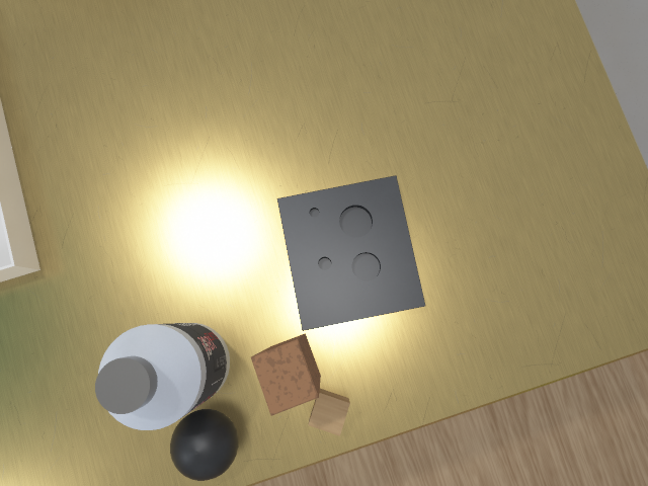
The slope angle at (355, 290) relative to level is 0 deg.
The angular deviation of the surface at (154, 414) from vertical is 35 deg.
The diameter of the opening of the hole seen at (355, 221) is 2.7 cm.
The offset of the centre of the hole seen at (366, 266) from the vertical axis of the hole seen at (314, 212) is 6.1 cm.
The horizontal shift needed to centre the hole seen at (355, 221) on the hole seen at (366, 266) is 3.8 cm.
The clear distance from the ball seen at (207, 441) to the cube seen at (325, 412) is 5.4 cm.
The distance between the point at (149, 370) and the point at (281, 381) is 7.5 cm.
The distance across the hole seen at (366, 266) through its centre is 2.3 cm.
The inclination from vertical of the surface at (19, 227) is 0 deg.
